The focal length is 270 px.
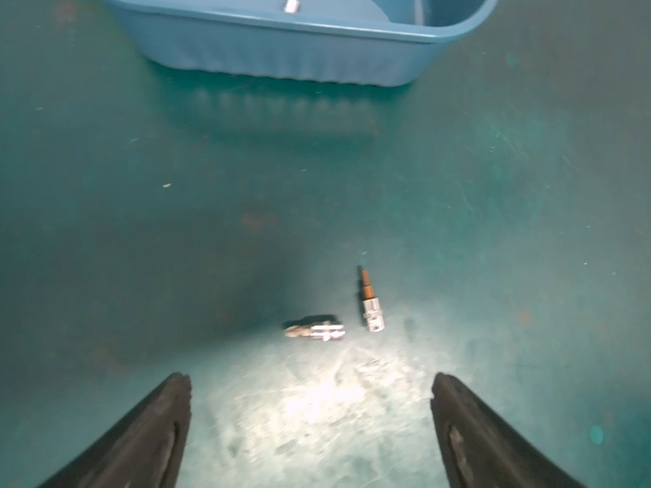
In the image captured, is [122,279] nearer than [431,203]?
Yes

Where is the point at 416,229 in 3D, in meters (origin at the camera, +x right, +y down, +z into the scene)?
(0.065, -0.010, 0.202)

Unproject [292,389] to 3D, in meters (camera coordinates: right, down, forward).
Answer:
(-0.022, 0.088, 0.178)

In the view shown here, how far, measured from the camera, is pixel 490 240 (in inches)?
8.32

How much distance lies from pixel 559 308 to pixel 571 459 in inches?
3.88

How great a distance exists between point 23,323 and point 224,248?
4.79 inches

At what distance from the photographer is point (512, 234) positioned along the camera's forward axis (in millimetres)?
215

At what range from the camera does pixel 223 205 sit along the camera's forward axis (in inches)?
7.10

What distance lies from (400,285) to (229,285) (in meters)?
0.118

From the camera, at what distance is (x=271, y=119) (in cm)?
19.1

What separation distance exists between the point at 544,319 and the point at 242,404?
0.731 ft

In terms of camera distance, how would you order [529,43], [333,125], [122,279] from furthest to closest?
1. [529,43]
2. [333,125]
3. [122,279]

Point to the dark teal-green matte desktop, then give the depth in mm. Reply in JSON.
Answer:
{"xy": [95, 210], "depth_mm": 166}

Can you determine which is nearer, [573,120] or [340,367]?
[340,367]

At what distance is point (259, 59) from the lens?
0.530 ft

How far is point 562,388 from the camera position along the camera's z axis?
0.688 feet

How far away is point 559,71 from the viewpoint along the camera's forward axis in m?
0.235

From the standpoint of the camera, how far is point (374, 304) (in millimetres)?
186
